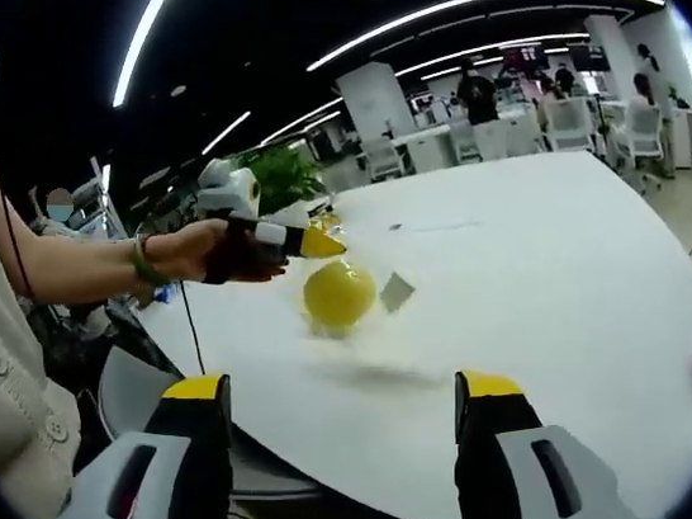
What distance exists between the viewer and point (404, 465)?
0.198m

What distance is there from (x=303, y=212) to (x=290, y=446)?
84.6cm

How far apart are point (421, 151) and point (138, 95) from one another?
151.72 inches

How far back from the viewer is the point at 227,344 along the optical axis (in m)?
0.523

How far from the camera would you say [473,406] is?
0.075 m

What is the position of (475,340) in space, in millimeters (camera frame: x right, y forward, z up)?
(164, 299, -102)

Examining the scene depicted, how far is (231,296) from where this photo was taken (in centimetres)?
76.3

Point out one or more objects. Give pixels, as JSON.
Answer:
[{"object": "round yellow silicone block", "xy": [340, 295]}]

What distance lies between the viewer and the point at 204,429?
0.210 feet

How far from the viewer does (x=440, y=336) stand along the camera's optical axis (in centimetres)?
33.3

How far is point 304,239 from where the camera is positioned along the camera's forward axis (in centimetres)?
28.3

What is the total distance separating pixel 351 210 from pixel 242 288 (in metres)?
0.534

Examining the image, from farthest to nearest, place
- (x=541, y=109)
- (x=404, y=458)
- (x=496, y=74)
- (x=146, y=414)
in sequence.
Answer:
1. (x=496, y=74)
2. (x=541, y=109)
3. (x=146, y=414)
4. (x=404, y=458)

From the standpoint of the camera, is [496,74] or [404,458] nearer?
[404,458]

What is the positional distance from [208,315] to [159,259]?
0.530 meters

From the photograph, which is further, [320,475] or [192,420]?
[320,475]

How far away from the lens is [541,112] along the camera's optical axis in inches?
73.93

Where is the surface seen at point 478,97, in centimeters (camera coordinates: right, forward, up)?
(136.2, 212.8, 165.7)
